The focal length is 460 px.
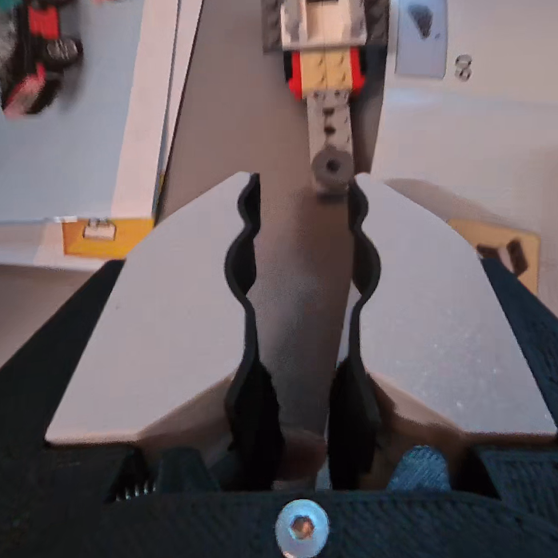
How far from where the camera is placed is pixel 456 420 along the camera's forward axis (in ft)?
0.217

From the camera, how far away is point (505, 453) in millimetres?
63

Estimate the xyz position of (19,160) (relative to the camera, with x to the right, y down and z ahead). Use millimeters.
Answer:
(-102, -49, 184)

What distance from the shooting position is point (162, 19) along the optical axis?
19.4 centimetres

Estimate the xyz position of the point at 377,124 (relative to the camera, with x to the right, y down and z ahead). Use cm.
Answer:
(4.1, -6.4, 17.7)

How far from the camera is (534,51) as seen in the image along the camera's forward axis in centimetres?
17.5

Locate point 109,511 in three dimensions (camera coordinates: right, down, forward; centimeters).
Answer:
(-1.8, 2.5, 5.7)

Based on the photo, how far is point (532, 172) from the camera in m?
0.165

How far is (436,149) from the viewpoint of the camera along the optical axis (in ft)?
0.557

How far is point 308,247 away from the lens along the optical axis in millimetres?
169

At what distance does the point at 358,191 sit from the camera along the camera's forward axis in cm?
11.6

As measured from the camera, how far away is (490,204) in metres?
0.164
